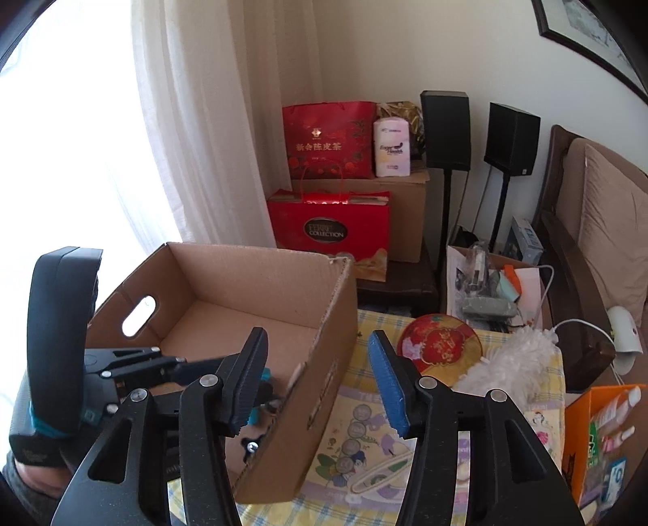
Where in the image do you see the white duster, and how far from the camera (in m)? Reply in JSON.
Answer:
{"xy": [506, 359], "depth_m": 0.203}

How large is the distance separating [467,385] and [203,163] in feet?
1.73

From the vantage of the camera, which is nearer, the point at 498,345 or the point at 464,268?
the point at 498,345

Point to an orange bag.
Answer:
(599, 436)

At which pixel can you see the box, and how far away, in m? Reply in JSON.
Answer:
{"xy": [259, 275], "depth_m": 0.341}

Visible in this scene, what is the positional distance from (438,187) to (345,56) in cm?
63.4

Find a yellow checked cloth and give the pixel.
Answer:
(554, 381)

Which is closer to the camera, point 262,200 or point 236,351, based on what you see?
point 236,351

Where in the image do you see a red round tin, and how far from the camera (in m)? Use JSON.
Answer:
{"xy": [439, 344], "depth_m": 0.267}

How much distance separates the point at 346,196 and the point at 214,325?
1.418 feet

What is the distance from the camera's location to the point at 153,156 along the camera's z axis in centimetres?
27.7

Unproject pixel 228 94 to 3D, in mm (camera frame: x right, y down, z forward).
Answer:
(-171, -331, 367)

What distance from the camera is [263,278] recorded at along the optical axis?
33.9 centimetres

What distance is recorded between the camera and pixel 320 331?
194mm

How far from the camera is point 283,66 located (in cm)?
53.8

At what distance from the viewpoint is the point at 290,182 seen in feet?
2.21

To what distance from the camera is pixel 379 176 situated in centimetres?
64.4

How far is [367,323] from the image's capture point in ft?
1.22

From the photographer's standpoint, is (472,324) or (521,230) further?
(521,230)

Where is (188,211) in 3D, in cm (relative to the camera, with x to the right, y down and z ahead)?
(-20.6, -9.0, 35.0)

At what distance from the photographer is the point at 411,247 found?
70.9cm

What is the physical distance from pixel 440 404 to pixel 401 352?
22.8 centimetres
